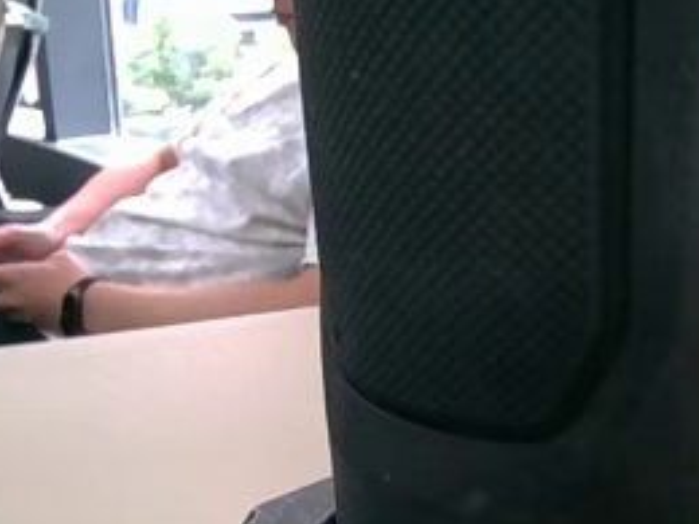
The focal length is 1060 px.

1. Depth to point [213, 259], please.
approximately 48.0 inches
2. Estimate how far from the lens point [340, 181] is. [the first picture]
approximately 2.7 inches
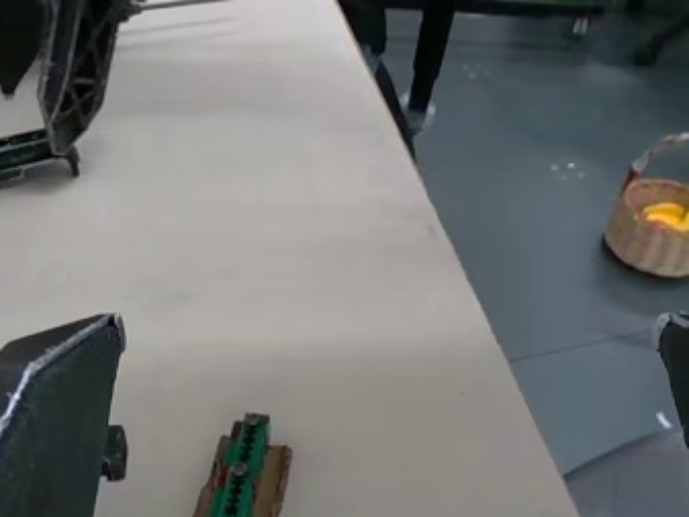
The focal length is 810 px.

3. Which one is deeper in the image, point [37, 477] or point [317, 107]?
point [317, 107]
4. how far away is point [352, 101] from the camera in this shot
approximately 17.9 inches
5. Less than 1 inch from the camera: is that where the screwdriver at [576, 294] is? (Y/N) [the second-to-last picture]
N
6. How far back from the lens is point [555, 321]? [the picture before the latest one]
approximately 2.4 inches
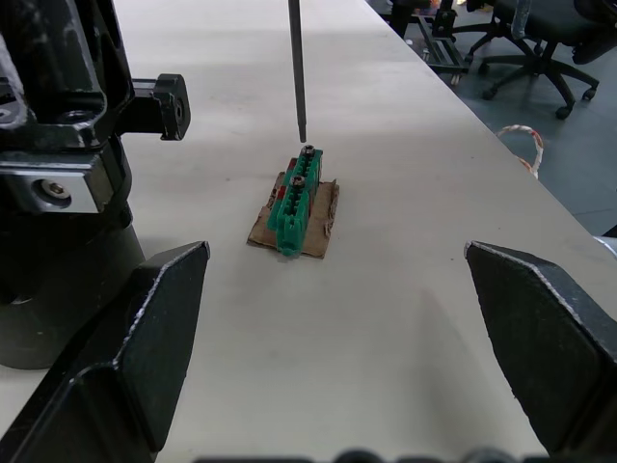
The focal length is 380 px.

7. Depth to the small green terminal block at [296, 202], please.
approximately 5.2 inches
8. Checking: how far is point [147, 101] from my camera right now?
approximately 3.3 inches
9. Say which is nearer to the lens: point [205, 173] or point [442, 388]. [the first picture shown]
point [442, 388]
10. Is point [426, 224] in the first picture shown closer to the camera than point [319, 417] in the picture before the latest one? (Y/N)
Y
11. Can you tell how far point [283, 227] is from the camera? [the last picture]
approximately 5.0 inches
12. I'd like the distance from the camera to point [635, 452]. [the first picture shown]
approximately 2.4 inches
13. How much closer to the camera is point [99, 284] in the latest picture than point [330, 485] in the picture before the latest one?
7.1 inches
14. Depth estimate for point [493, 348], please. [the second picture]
approximately 12.6 inches
